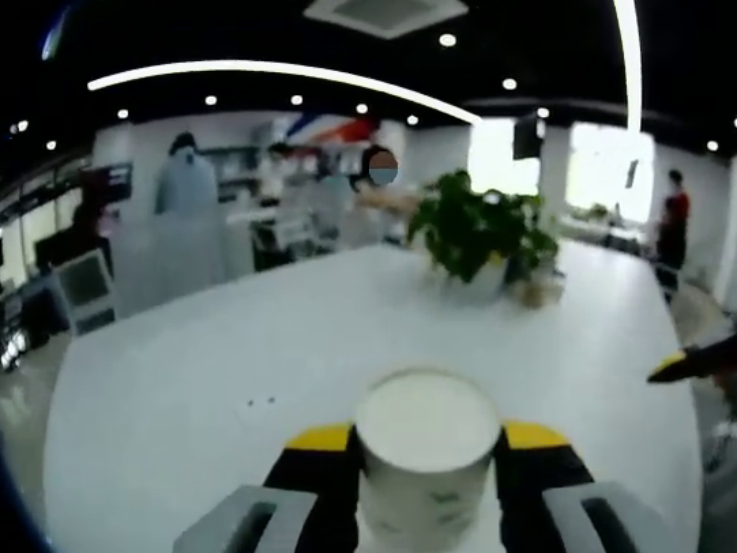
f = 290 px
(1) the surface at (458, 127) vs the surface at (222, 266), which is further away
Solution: The more distant is the surface at (458, 127).
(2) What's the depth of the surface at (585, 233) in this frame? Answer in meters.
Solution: Somewhere near 2.46 m.
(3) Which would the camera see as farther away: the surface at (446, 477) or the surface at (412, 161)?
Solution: The more distant is the surface at (412, 161).
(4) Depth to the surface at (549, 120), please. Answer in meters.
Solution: Depth: 3.82 m.
